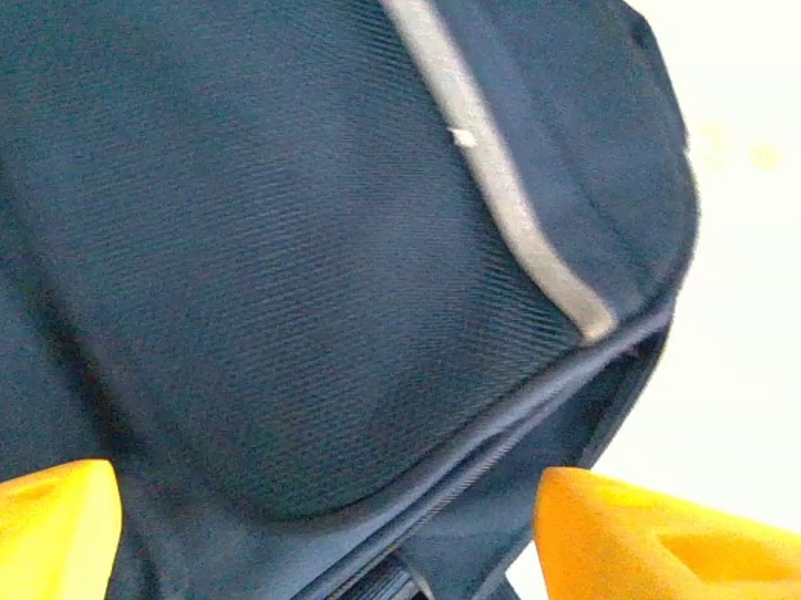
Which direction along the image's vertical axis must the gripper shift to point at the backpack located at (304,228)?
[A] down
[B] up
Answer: [B] up
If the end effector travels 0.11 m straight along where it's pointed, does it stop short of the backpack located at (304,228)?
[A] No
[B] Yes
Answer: [A] No
